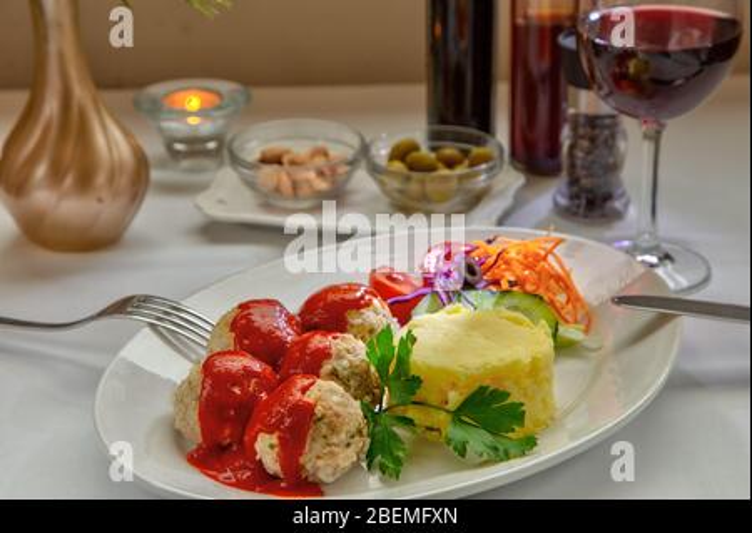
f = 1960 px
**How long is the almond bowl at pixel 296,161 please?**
~0.09 m

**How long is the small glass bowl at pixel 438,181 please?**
~0.09 m

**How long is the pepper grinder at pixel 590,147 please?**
~0.14 m

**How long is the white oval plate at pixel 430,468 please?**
~0.33 m

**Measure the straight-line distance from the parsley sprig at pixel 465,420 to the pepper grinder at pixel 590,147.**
~0.37 m

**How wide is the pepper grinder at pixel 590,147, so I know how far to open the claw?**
~0.05 m

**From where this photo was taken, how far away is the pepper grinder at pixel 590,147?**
~1.38 m

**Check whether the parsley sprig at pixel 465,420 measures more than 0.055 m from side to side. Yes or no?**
Yes

